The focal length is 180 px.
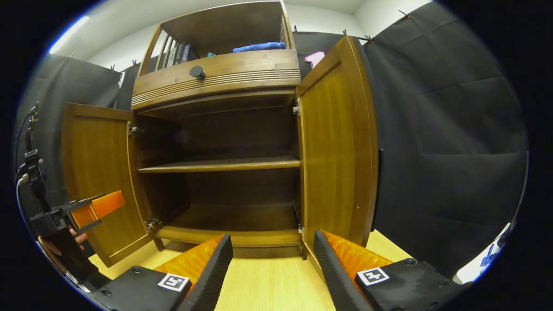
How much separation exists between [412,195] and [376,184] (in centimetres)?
91.1

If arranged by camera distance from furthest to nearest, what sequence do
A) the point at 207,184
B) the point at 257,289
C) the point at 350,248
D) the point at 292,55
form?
the point at 207,184
the point at 292,55
the point at 257,289
the point at 350,248

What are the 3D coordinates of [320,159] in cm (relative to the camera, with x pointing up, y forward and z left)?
(-0.8, 33.0, -8.5)

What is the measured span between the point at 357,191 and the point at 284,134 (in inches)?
26.98

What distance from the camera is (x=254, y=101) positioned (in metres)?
0.545

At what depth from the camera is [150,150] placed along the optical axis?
1.772 feet

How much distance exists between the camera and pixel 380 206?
0.969 m

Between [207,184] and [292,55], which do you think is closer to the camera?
[292,55]

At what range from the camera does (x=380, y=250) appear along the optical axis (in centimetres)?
44.9

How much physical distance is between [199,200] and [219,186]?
0.155m

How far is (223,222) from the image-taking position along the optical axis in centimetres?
65.1

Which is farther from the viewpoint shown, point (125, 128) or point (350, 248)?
point (125, 128)

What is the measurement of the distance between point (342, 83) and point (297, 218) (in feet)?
2.058

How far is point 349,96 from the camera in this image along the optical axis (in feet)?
0.625

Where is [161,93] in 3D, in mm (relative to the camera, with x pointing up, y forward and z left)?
(226, 424, 355)

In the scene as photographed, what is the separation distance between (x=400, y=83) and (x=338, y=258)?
1.175m

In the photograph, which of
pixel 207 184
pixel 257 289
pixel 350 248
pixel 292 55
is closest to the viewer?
pixel 350 248

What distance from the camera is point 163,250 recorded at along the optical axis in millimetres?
498

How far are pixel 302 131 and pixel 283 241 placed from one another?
1.277 ft

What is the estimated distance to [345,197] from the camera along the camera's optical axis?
22.5 cm

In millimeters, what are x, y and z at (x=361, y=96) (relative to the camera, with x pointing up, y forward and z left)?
(73, 163, -93)

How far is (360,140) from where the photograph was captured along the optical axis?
0.180 m

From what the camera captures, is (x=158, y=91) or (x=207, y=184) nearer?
(x=158, y=91)
